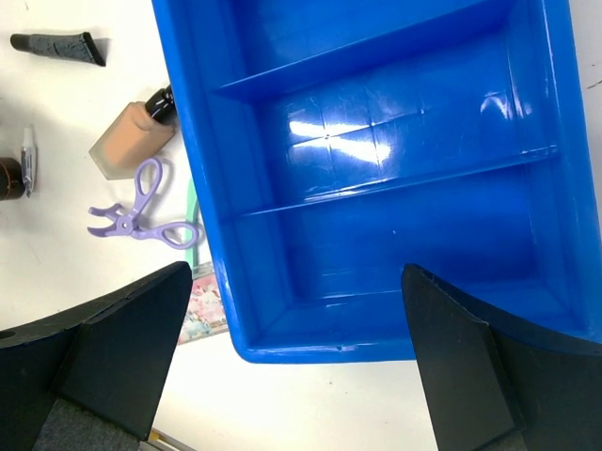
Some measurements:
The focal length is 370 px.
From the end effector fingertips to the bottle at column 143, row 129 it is 0.213 metres.
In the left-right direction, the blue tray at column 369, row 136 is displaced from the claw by 0.047 metres right.
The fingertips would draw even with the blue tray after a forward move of 0.135 metres.
